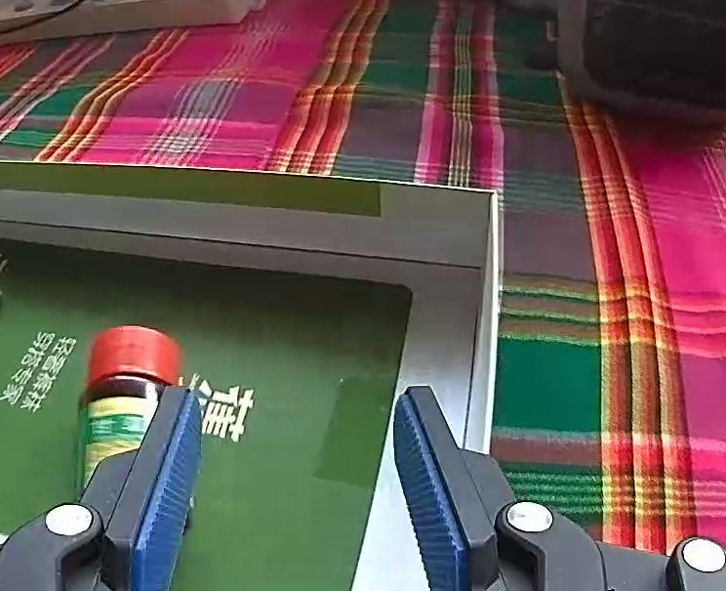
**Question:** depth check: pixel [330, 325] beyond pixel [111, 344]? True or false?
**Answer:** true

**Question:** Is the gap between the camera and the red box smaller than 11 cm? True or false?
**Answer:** I can't see the red box here.

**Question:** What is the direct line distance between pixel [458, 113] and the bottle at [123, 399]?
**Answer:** 22.0 cm

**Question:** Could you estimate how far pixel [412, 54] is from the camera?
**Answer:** 34.1 cm

